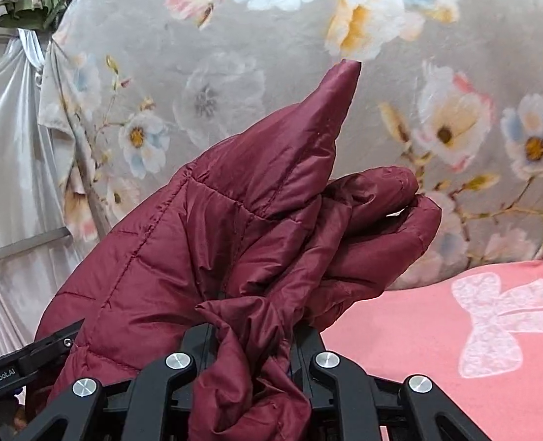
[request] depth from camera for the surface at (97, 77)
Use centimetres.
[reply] about 64.2 cm
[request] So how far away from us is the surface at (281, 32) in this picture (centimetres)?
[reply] about 47.5 cm
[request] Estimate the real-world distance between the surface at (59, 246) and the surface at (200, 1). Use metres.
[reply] about 0.761 m
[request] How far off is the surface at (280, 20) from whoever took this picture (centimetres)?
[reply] about 46.6 cm
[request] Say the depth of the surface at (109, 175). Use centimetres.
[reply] about 75.0 cm
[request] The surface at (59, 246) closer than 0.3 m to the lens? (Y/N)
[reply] N
